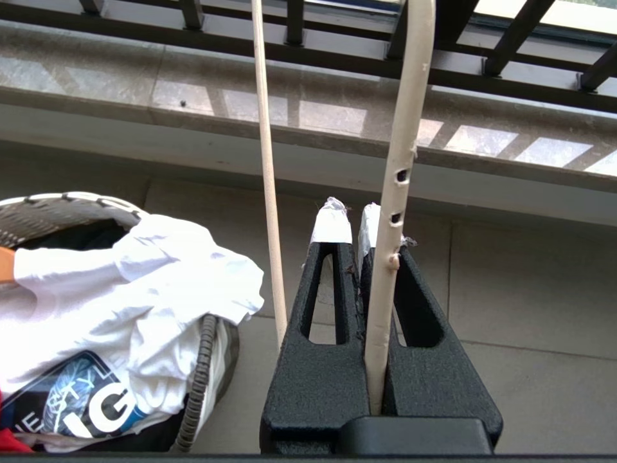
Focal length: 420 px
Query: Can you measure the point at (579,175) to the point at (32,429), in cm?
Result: Straight line: 68.0 cm.
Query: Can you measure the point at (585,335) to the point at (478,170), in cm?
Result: Straight line: 42.2 cm.
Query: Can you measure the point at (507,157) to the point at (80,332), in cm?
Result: Straight line: 53.3 cm.
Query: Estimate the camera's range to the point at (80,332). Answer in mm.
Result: That's 397 mm.
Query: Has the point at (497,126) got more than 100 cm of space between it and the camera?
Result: No
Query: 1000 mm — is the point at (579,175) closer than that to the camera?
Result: Yes
